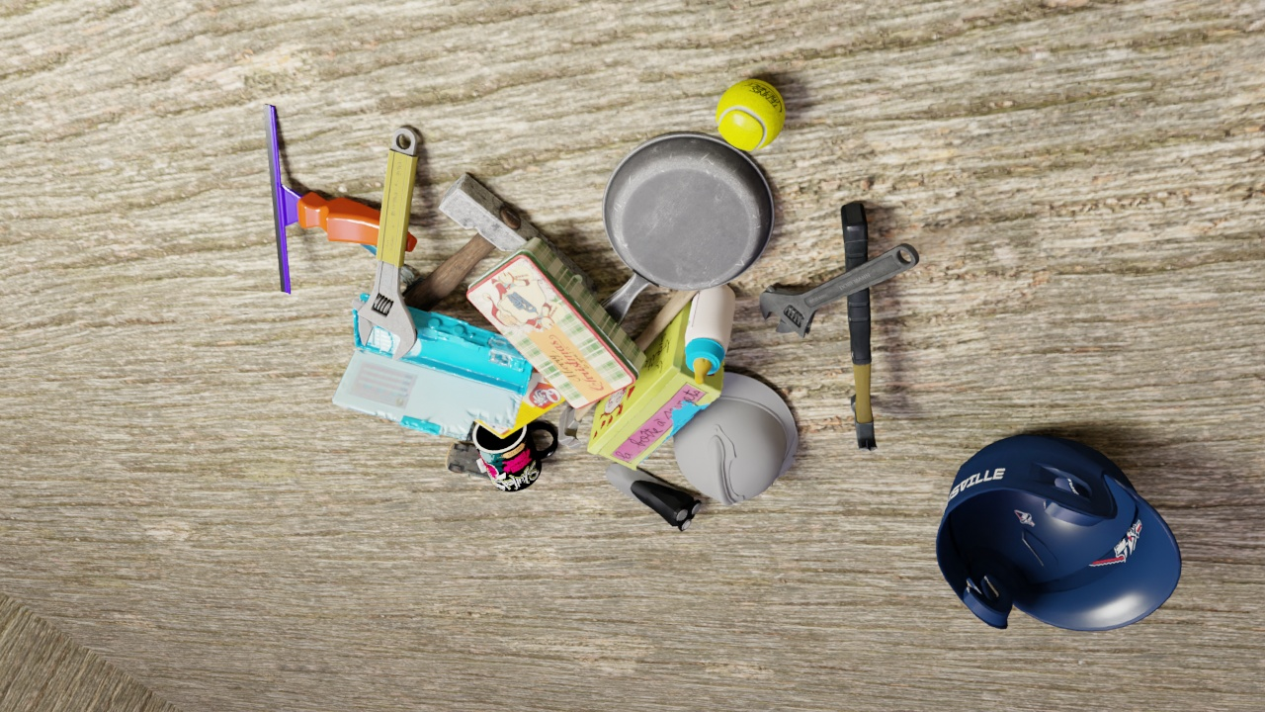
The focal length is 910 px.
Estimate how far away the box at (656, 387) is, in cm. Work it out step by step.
Edge pixels: (688, 330), (587, 447)
Actual size ≈ 19.7 cm
Apparent size = √((688 − 587)² + (447 − 330)²) = 155 px
Distance = focal length × actual size ÷ apparent size = 910 × 19.7 ÷ 155 = 115.7 cm
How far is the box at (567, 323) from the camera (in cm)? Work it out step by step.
Edge pixels: (499, 263), (621, 389)
Actual size ≈ 20.5 cm
Apparent size = √((621 − 499)² + (389 − 263)²) = 175 px
Distance = focal length × actual size ÷ apparent size = 910 × 20.5 ÷ 175 = 106.6 cm
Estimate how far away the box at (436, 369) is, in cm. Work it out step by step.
Edge pixels: (354, 339), (528, 391)
Actual size ≈ 22.3 cm
Apparent size = √((528 − 354)² + (391 − 339)²) = 182 px
Distance = focal length × actual size ÷ apparent size = 910 × 22.3 ÷ 182 = 111.5 cm
